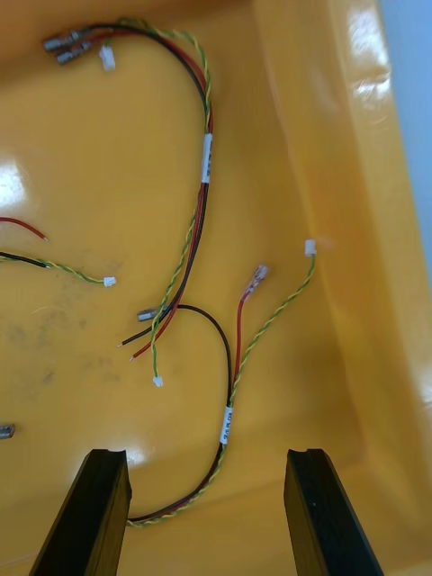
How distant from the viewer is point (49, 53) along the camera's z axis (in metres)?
0.17

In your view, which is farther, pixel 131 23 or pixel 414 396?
pixel 131 23

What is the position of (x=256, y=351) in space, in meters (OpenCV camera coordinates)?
(0.028, 0.036, 0.202)

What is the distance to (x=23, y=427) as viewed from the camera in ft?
0.67

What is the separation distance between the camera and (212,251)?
189 millimetres

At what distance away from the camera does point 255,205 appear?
0.608 feet

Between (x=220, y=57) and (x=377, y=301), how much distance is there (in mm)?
135

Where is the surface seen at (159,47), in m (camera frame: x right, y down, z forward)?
(-0.023, -0.115, 0.168)

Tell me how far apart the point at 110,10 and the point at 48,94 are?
0.155 ft

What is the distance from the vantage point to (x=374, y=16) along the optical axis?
0.11 m

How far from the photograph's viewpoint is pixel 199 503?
0.721 feet

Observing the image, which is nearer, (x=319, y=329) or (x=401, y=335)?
(x=401, y=335)

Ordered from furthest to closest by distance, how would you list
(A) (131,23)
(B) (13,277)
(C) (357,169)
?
(B) (13,277), (A) (131,23), (C) (357,169)

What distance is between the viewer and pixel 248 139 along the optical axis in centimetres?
17.8

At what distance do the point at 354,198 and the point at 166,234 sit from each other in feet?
0.30

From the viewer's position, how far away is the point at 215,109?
0.17 meters

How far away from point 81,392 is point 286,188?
16.0cm
